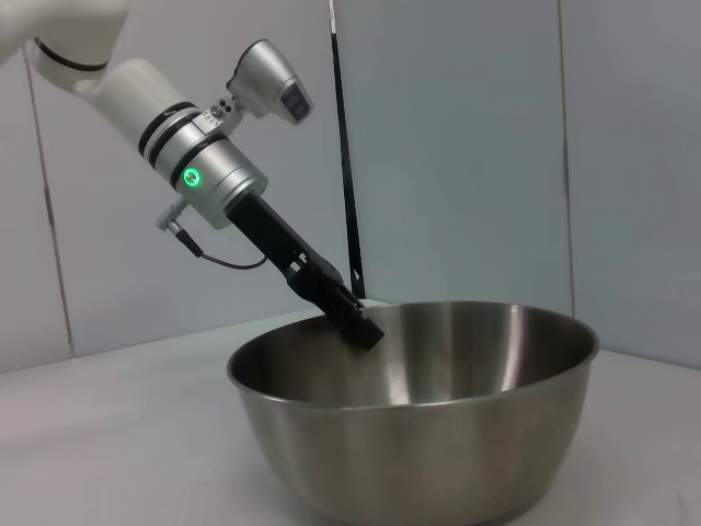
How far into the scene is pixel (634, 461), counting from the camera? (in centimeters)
approx. 43.1 centimeters
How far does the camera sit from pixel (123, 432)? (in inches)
approx. 22.1 inches
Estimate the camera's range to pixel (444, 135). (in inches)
approx. 31.8 inches
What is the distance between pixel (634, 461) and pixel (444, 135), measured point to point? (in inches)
approx. 18.8 inches
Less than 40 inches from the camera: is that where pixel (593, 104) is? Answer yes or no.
yes
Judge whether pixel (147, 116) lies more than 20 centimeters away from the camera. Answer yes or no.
yes
